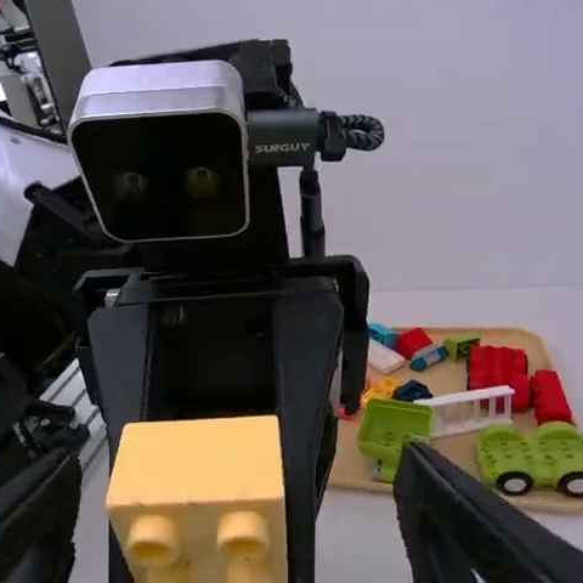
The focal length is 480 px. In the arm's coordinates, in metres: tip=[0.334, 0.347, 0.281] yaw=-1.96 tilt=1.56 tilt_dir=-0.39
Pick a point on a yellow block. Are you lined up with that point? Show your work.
Yellow block: pixel (194, 492)
Where the gripper would land if lowered vertically: (241, 471)
Error right in the image ≈ -0.007 m
Error up in the image ≈ -0.010 m
Image right, in the arm's axes = (cos(yaw), sin(yaw)) = (cos(-1.96), sin(-1.96)) = (-0.379, -0.925)
Image up, in the arm's axes = (-sin(yaw), cos(yaw)) = (0.925, -0.379)
Move = error right × image right + error up × image up = -0.007 × (-0.379, -0.925) + (-0.010) × (0.925, -0.379) = (-0.007, 0.010) m
Goal = tip + move = (0.334, 0.347) + (-0.007, 0.010) = (0.327, 0.357) m
Distance to move = √((-0.007)² + 0.010²) = 0.012 m
Lined up (within 0.02 m)? 0.012 < 0.02, so yes
